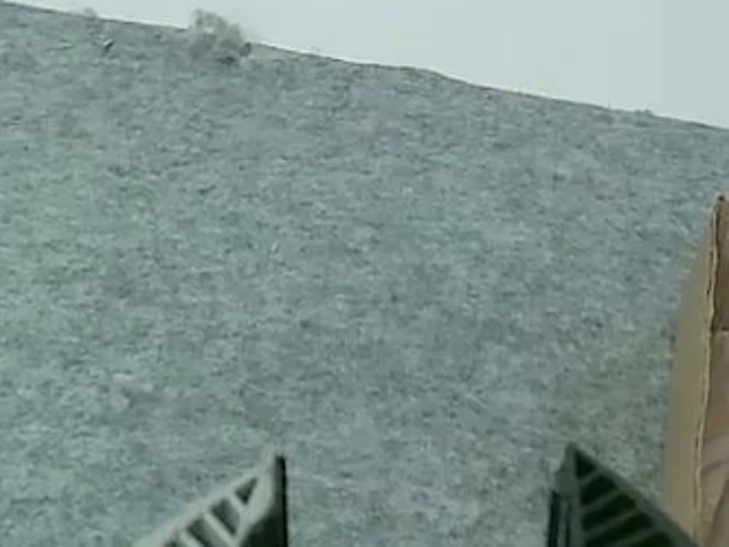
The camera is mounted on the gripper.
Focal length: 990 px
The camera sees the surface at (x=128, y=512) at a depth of 273 mm.
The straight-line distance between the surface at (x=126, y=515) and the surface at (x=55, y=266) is 122 mm.
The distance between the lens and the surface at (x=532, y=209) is 410 mm.
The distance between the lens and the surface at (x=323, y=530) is 273 mm.
